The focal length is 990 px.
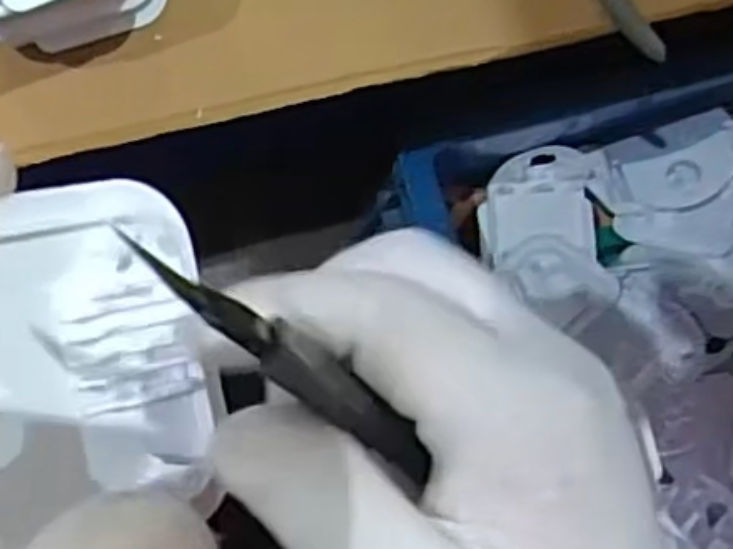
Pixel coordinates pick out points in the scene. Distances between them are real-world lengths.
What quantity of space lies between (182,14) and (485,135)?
0.316 metres

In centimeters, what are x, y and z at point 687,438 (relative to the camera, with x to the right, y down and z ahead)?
(23.9, 12.4, 79.5)

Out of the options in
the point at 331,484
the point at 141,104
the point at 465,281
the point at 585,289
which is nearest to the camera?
the point at 331,484

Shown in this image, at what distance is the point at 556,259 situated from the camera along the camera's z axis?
749mm

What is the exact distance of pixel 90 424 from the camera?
0.751 feet

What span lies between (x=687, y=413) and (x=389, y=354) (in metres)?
0.651

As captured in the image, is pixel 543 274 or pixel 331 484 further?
pixel 543 274

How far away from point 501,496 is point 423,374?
0.089 feet

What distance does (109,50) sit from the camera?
45.3 centimetres

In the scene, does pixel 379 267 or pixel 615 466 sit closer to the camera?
pixel 615 466

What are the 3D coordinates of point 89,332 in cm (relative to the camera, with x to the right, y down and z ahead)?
(-6.6, 1.4, 22.9)

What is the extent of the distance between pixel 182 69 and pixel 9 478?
28.2 cm

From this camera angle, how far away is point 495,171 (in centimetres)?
75.0

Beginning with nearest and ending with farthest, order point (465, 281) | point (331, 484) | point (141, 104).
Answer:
point (331, 484)
point (465, 281)
point (141, 104)

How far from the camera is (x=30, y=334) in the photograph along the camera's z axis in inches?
8.72

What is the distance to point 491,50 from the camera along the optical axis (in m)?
0.485

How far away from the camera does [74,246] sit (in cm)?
22.9

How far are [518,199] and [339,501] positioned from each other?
590 mm

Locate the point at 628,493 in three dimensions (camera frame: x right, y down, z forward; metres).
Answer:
(0.051, 0.043, 0.204)

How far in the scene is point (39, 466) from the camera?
21.9 cm

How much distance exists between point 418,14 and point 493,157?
0.277 m

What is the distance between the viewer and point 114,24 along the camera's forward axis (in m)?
0.452

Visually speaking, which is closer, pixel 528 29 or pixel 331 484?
pixel 331 484
